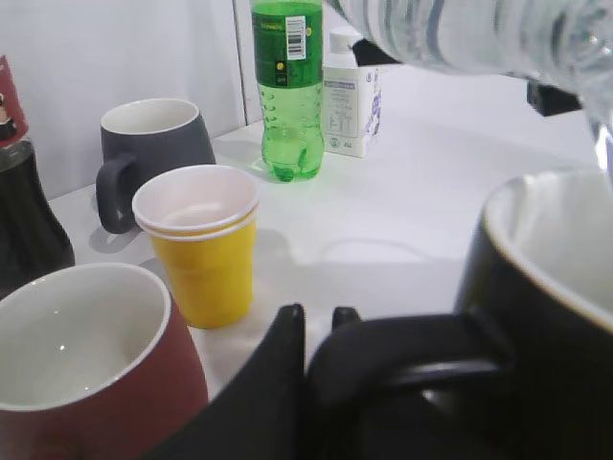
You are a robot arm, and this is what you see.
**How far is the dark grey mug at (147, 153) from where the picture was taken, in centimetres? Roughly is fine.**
35cm.

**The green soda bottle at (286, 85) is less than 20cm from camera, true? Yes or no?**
No.

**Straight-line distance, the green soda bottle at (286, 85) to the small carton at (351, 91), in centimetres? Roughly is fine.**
9cm.

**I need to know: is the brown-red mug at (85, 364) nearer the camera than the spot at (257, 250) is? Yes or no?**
Yes.

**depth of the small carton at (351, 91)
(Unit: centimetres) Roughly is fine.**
46cm.

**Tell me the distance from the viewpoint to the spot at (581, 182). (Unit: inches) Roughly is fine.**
5in.

